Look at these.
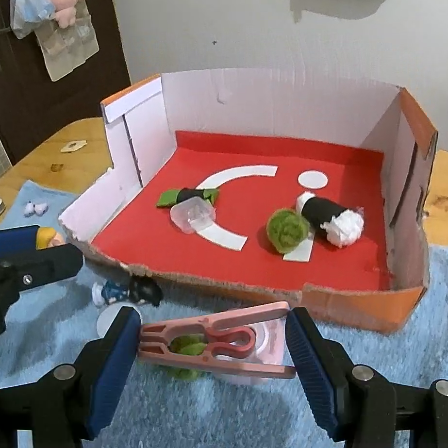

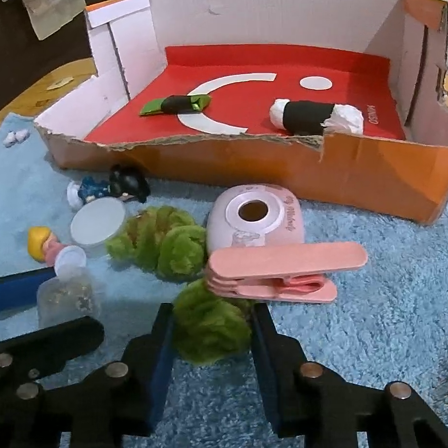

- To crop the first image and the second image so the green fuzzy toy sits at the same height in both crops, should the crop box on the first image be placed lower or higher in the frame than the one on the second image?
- Higher
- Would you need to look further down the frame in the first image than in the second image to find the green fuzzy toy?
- No
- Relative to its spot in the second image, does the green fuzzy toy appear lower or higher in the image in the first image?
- Higher
